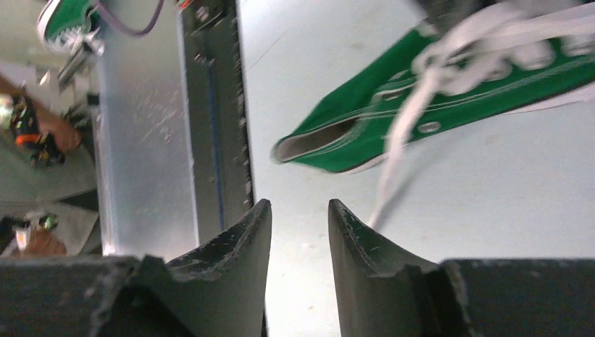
Robot, how far forward along the tool axis is the shoe near (484, 80) from your fingertips?
[A] 3.0 cm
[B] 5.1 cm
[C] 8.7 cm
Answer:
B
The shoe near (484, 80) is to the right of the end effector, true?
[A] No
[B] Yes
Answer:
B
